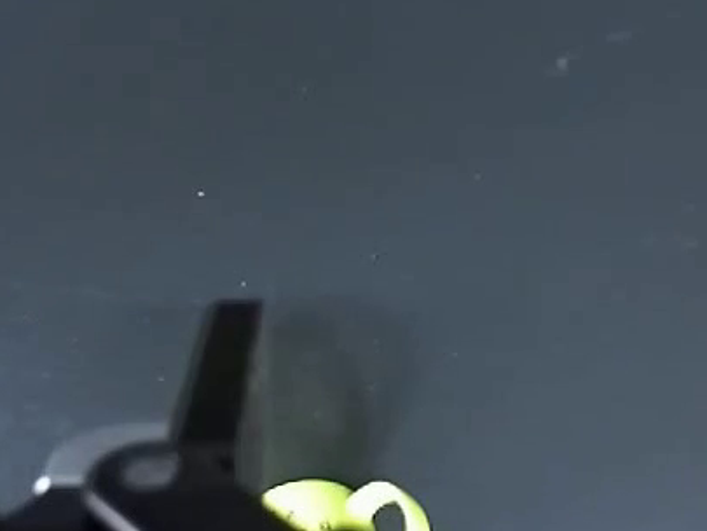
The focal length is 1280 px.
| the spot at pixel (475, 70) z distance from camera | 25 in |
| distance from camera to the spot at pixel (56, 46) | 23 in |
| distance between the spot at pixel (56, 46) and the spot at pixel (596, 371) | 14 in |
| sensor-to-spot at pixel (163, 341) distance | 27 in |
